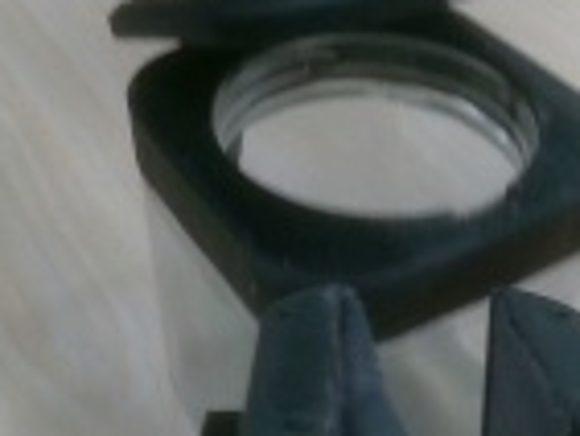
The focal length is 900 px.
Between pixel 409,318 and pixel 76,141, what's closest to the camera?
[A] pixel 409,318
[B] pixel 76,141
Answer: [A] pixel 409,318
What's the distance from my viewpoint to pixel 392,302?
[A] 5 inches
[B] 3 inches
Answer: [A] 5 inches
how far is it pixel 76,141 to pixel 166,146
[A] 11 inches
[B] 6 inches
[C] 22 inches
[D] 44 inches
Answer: [B] 6 inches
